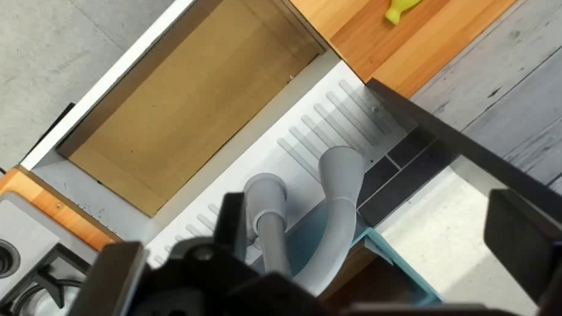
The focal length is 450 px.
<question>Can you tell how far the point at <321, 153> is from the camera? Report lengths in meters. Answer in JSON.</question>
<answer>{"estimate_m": 0.506}</answer>
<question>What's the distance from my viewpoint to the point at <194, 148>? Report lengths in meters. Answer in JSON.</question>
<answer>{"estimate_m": 0.591}</answer>
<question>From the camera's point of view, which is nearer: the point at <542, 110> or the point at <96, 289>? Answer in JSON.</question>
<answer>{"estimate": "point at <96, 289>"}</answer>
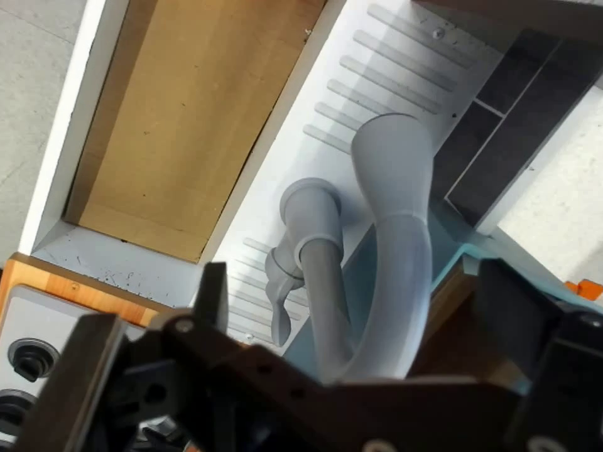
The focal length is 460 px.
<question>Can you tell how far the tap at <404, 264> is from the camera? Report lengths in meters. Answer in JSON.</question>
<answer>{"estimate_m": 0.190}</answer>
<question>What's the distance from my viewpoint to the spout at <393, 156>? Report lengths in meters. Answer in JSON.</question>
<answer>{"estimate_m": 0.218}</answer>
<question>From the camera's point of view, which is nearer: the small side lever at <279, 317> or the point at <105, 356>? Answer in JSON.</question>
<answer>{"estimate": "point at <105, 356>"}</answer>
